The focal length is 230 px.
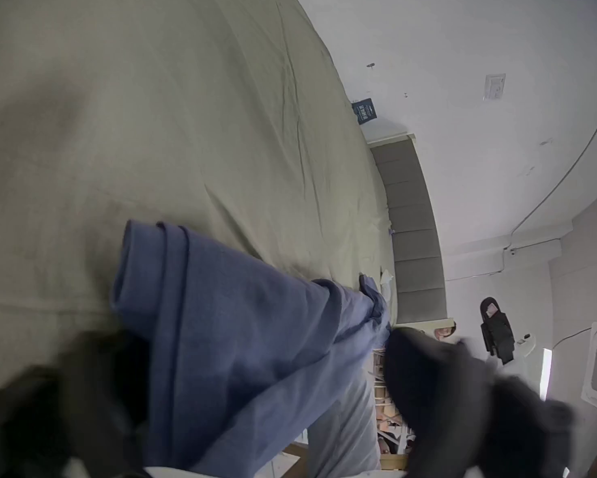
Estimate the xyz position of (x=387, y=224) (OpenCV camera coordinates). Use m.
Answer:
(0.460, -0.073, 1.140)

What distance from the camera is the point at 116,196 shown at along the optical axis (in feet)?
0.241

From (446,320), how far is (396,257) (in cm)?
43.4

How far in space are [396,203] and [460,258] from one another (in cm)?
206.6

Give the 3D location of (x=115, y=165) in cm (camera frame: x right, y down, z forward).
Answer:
(-7.7, -3.0, 7.3)

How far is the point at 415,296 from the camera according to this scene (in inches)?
42.31

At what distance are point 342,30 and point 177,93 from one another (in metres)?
1.081

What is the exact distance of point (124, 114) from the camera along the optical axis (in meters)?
0.075

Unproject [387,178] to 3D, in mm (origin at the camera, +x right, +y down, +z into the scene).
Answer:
(546, -363, 1313)

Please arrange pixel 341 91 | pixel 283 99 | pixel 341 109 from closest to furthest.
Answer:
pixel 283 99, pixel 341 109, pixel 341 91

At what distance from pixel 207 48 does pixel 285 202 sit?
151 mm

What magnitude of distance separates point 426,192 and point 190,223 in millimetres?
1369

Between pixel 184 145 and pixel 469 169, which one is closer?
pixel 184 145

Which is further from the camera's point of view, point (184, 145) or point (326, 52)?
point (326, 52)

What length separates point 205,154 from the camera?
0.404 feet

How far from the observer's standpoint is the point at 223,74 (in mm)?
143

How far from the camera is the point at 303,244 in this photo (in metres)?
0.235

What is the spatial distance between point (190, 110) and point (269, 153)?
90mm

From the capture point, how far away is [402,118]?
125.3 cm

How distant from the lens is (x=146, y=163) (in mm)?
87

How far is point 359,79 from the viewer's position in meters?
1.001

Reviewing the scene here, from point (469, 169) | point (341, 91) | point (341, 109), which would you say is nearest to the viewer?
point (341, 109)

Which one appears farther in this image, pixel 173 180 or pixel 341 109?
pixel 341 109
